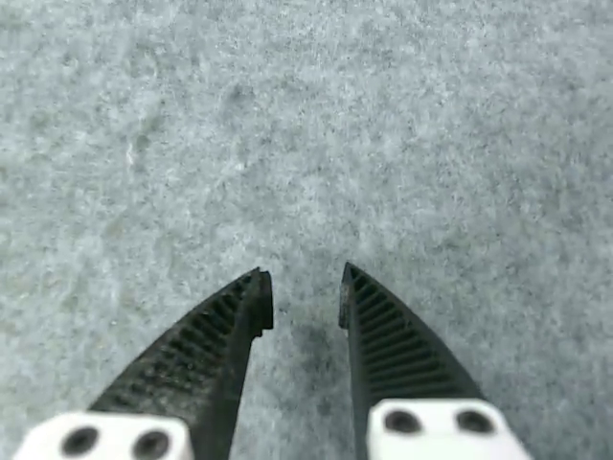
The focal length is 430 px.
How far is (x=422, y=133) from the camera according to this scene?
15.6 cm

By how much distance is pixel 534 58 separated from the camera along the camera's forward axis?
161 mm

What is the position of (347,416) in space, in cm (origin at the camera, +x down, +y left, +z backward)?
(6.0, -1.5, -13.5)

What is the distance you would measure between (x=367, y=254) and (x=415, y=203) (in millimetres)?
25

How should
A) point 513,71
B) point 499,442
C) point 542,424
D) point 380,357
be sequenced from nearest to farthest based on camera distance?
1. point 499,442
2. point 380,357
3. point 542,424
4. point 513,71

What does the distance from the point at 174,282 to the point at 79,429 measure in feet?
0.252

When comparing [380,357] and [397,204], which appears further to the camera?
[397,204]

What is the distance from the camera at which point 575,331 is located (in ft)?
0.453

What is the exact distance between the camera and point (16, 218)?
0.516 feet

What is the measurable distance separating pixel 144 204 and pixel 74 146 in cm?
3.7

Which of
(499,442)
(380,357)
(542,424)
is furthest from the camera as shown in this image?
(542,424)

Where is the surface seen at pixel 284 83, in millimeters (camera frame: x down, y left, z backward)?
(-53, 6, -164)

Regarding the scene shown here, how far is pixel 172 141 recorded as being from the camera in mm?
162

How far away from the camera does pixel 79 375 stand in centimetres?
14.3

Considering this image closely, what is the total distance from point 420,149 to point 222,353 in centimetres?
10.0

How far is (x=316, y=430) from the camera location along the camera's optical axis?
5.30 inches

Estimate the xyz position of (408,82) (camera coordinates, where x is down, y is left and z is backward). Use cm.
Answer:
(-5.2, -4.0, -16.1)

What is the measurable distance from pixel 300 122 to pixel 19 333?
0.121 meters

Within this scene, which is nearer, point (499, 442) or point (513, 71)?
point (499, 442)

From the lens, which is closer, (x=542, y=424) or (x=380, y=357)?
(x=380, y=357)

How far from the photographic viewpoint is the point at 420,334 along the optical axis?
10.1cm

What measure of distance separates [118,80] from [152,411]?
0.436 ft

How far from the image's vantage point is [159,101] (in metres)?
0.166
